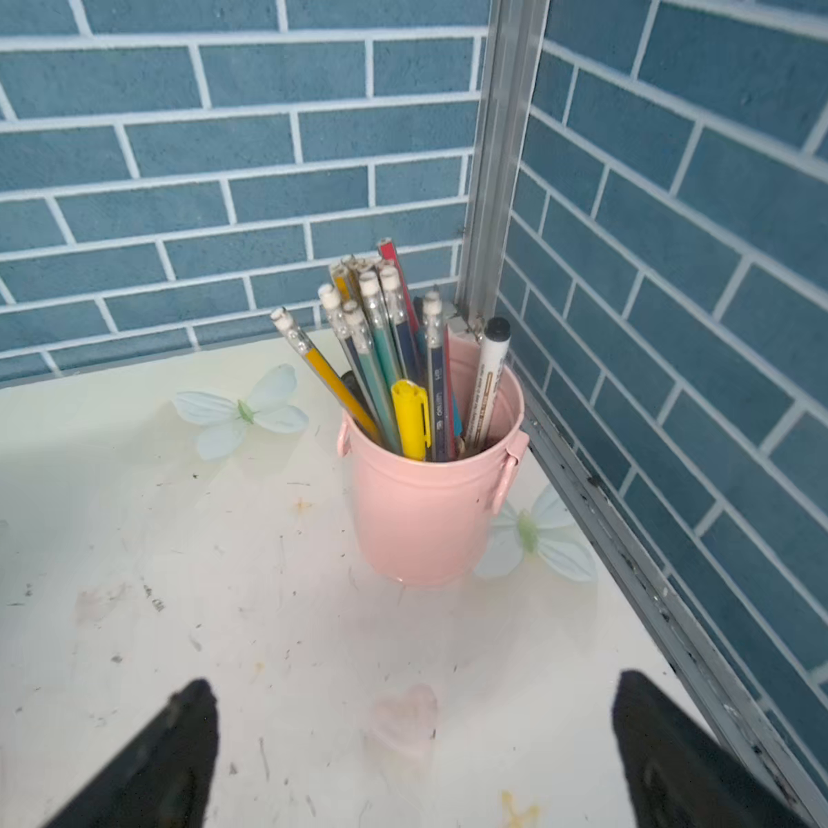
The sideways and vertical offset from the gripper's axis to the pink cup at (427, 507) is 0.011 meters right and 0.056 meters down.
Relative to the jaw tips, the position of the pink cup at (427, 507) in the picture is higher.
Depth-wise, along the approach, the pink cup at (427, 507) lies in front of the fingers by 0.139 meters.
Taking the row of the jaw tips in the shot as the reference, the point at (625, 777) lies below it.
